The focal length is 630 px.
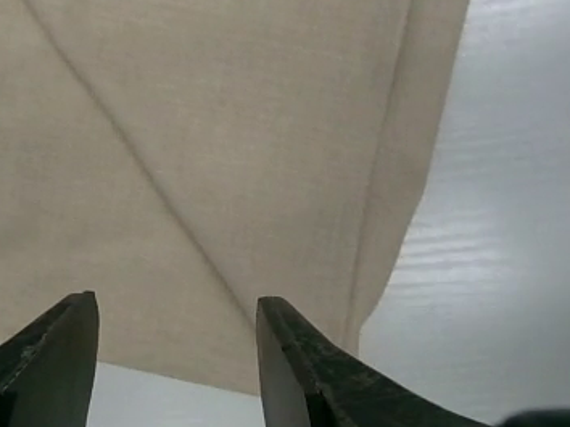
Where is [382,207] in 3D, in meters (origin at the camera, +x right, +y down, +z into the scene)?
(0.037, -0.002, 0.255)

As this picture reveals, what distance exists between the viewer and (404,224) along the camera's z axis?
0.26 metres

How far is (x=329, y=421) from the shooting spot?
77 mm

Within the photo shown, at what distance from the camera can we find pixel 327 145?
24.8cm

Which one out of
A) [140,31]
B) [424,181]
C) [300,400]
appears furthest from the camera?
[424,181]

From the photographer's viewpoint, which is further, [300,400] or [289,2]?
[289,2]

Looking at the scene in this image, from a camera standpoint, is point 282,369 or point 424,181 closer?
point 282,369

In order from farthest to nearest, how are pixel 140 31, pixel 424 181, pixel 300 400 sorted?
1. pixel 424 181
2. pixel 140 31
3. pixel 300 400

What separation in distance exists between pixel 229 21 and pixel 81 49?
0.186ft

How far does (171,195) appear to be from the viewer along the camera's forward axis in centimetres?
24.6

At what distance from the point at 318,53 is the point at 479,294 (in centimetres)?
11.6

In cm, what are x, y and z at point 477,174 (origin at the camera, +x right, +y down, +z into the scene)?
(7.4, -1.5, 25.6)

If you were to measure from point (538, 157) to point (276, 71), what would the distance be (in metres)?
0.11

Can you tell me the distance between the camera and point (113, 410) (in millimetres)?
261

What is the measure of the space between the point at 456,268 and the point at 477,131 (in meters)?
0.05

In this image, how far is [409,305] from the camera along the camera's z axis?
0.26m

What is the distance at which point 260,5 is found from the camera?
236 millimetres

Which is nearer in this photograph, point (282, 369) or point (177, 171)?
point (282, 369)

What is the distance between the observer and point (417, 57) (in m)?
0.24

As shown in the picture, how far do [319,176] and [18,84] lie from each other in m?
0.12

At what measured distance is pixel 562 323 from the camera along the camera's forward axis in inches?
10.71

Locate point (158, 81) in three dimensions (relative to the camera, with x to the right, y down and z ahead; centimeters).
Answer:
(-4.8, -5.0, 23.8)

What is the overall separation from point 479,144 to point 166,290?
0.14m
